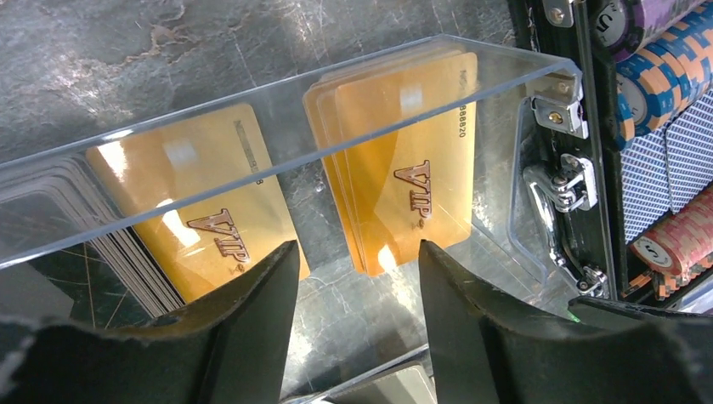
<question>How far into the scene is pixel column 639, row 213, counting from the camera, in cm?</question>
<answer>21.4 cm</answer>
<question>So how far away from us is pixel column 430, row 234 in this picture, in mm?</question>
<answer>162 mm</answer>
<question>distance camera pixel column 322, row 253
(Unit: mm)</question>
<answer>177 mm</answer>
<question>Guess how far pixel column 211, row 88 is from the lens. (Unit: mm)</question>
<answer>125 mm</answer>
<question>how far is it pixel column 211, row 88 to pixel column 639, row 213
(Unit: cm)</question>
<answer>23.9 cm</answer>
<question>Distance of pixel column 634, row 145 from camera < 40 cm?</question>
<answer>yes</answer>
